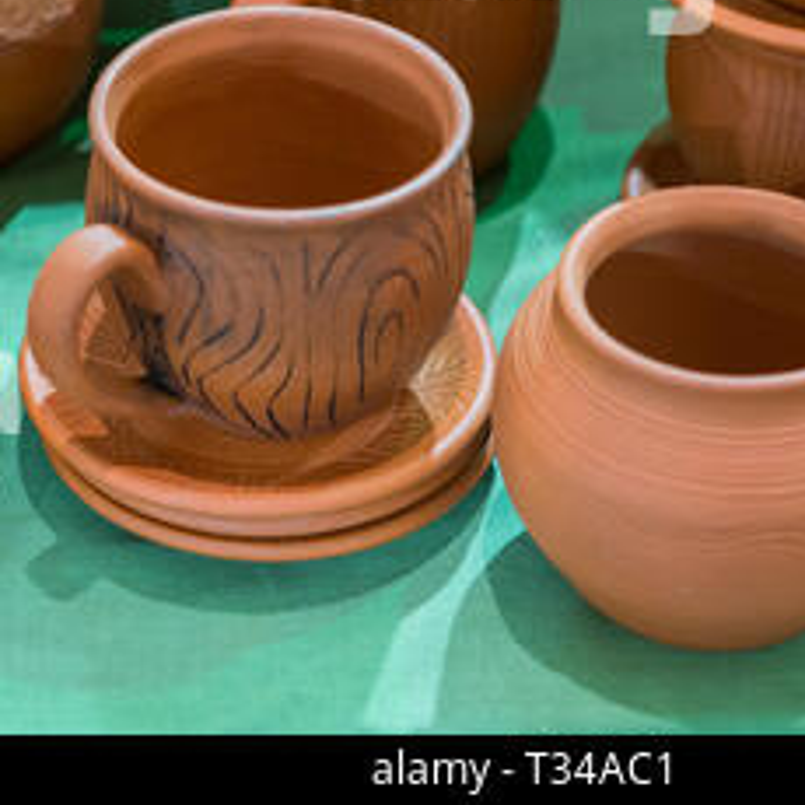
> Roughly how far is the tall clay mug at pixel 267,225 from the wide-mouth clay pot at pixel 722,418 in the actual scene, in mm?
133
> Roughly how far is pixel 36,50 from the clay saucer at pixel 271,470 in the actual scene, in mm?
203
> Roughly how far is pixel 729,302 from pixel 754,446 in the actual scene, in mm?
98
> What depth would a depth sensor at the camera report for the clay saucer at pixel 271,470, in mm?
1115
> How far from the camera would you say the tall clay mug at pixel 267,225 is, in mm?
1059
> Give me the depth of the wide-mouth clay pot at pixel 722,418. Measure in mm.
1040
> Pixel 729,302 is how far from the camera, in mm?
1132
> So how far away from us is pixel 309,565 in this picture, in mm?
1118
